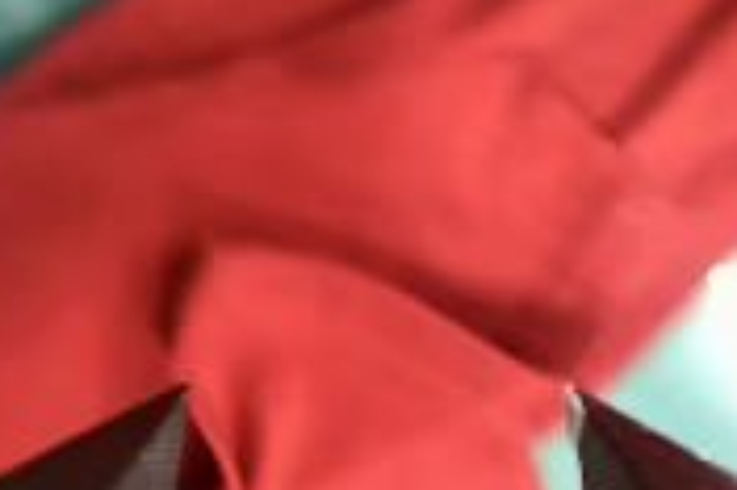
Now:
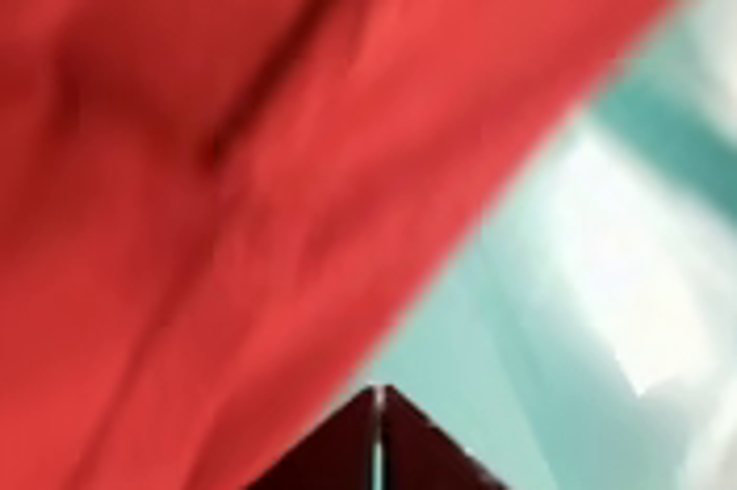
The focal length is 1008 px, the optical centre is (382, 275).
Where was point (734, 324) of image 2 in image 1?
out of view
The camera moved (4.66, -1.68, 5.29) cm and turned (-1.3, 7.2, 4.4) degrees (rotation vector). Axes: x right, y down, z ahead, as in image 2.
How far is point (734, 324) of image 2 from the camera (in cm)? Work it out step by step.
Match in image 1: out of view, so can't triangulate
Depth by eye ≈ 46.2 cm
